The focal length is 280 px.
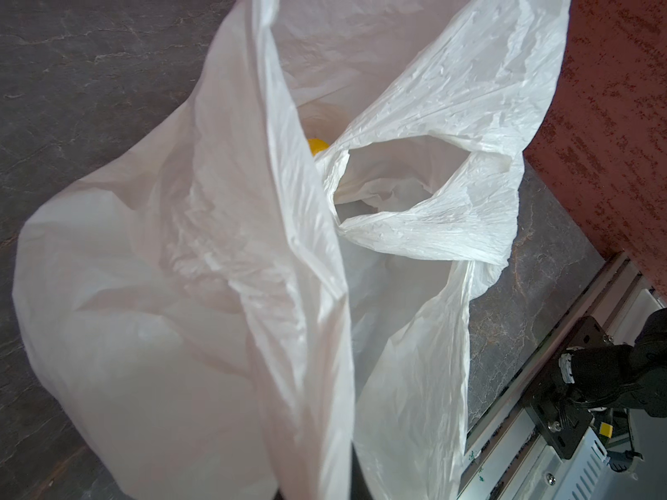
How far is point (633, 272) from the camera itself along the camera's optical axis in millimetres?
535

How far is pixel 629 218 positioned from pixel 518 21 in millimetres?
620

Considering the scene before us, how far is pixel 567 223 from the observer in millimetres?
526

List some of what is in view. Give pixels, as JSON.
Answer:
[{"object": "plastic bag", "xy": [184, 281]}]

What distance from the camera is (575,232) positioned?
52.4 centimetres

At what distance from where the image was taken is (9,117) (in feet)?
0.84

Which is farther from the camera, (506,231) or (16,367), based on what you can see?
(16,367)

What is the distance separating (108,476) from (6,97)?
34.0cm

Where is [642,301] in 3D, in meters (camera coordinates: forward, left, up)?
(0.508, -0.533, -0.083)

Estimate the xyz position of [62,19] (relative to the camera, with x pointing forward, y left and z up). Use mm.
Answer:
(315, 320, 254)

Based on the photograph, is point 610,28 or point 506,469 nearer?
point 506,469

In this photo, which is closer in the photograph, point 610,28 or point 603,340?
point 603,340

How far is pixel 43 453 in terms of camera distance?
0.19 metres

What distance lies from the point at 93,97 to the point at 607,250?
2.803ft

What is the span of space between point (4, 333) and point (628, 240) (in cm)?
86.3

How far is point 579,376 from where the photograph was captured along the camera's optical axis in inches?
13.42

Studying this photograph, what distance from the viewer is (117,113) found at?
297mm

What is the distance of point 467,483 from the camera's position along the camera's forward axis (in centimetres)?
28.5
